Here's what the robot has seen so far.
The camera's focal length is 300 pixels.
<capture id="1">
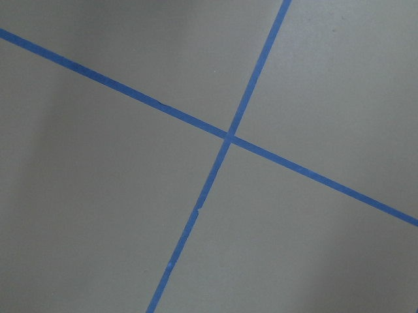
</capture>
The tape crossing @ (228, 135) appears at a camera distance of 39cm.
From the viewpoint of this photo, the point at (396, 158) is 44cm away.
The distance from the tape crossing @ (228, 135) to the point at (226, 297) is 22cm.
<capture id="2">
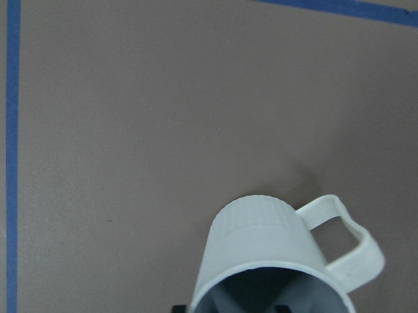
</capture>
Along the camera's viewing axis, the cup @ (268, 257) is 15cm out.
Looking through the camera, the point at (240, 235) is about 18cm away.
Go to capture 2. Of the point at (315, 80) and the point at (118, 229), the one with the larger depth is the point at (118, 229).
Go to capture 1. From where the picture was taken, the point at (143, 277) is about 40cm away.
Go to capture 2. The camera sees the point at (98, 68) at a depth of 23cm.
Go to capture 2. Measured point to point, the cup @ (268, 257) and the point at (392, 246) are 16cm apart.
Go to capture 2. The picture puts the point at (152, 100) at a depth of 24cm.
